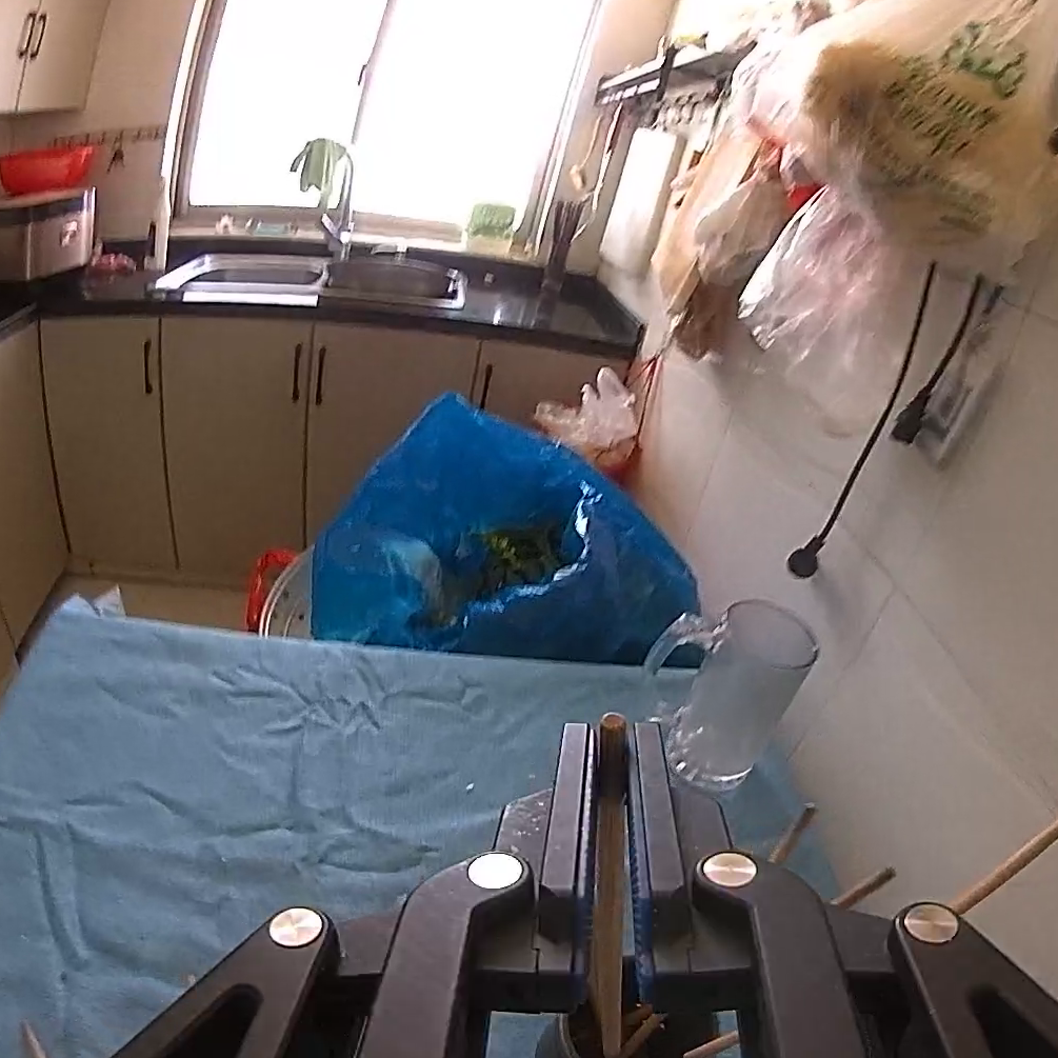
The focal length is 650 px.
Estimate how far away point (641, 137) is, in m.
1.361
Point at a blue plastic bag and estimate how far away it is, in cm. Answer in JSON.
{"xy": [398, 557], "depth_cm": 74.6}
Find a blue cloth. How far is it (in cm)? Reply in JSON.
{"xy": [164, 784], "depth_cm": 37.4}
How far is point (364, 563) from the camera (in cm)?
71.2
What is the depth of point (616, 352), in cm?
138.0
